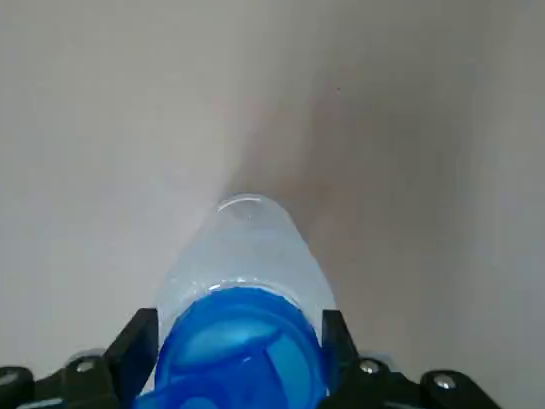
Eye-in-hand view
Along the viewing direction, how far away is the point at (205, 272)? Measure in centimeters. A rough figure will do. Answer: 17 cm.
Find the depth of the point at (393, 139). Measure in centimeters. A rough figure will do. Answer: 37 cm.
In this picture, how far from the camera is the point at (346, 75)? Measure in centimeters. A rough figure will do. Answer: 36 cm.
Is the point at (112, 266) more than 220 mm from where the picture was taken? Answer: Yep.
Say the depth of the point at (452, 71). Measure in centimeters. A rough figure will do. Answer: 37 cm.
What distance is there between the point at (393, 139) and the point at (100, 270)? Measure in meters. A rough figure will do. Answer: 0.31 m.
